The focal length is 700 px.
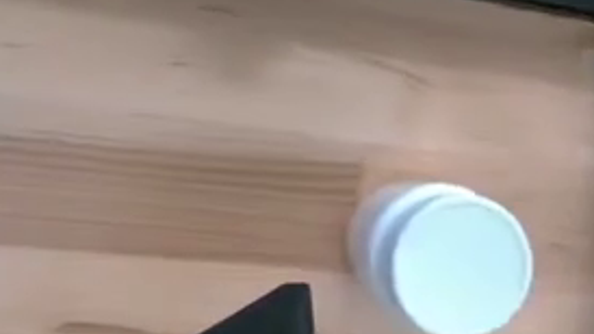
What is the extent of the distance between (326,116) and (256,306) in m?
0.146

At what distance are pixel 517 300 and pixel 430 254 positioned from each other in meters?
0.026

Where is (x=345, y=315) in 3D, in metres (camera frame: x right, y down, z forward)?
(0.017, 0.050, 0.239)

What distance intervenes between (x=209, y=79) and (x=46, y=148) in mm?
53

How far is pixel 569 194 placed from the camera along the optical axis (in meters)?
0.244

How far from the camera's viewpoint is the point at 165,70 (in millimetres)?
238

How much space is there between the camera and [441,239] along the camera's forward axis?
6.57 inches

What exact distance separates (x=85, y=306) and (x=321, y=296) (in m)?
0.072

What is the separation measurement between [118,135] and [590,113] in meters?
0.162

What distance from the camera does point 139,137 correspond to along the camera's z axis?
23.7 centimetres

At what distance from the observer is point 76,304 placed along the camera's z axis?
23.4cm

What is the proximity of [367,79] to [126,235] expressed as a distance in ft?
0.301

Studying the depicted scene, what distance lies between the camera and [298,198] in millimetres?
239

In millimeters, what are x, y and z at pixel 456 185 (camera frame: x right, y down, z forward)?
(56, 6, 242)

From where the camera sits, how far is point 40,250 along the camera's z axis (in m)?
0.234

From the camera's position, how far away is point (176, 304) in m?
0.236

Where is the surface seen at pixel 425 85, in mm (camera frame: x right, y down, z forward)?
(45, -28, 242)

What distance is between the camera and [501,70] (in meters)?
0.244
